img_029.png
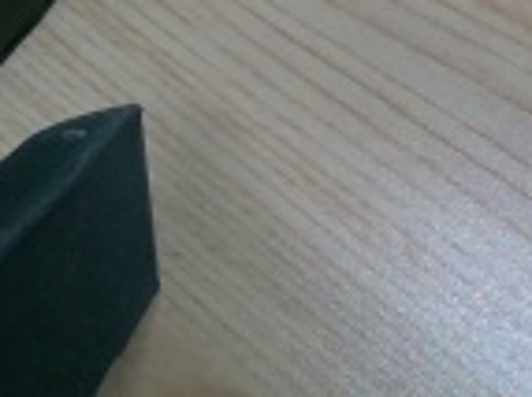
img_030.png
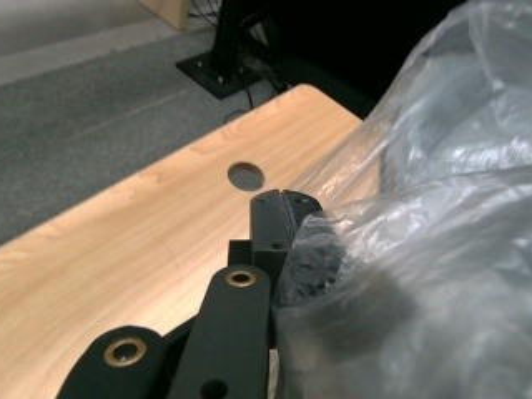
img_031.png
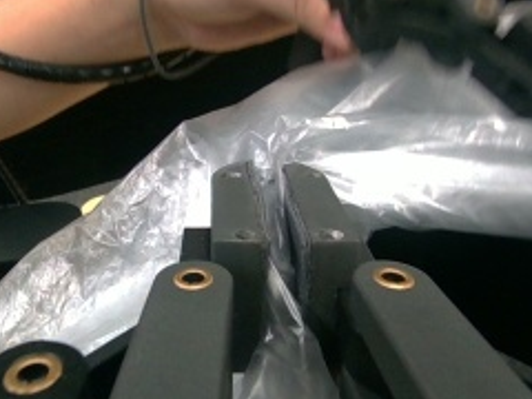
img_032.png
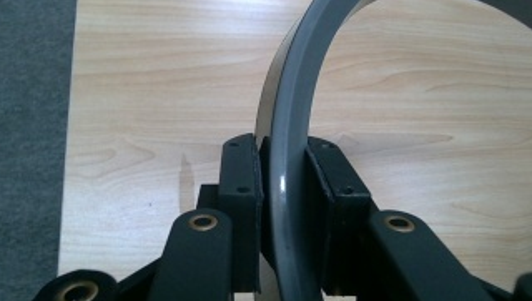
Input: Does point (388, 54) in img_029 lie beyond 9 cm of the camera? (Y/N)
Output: Y
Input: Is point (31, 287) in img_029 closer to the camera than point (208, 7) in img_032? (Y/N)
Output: Y
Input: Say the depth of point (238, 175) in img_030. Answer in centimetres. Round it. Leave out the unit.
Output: 47
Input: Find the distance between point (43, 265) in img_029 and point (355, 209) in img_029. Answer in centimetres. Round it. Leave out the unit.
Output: 5
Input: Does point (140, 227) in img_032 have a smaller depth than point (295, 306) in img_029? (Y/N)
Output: N
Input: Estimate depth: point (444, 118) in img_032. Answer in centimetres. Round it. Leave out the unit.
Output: 32
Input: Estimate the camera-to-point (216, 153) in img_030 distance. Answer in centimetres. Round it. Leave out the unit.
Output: 48
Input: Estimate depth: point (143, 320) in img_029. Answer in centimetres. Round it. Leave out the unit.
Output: 11
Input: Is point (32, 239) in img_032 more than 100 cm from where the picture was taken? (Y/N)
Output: N
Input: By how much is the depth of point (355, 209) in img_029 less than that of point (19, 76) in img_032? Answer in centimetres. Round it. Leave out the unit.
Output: 80
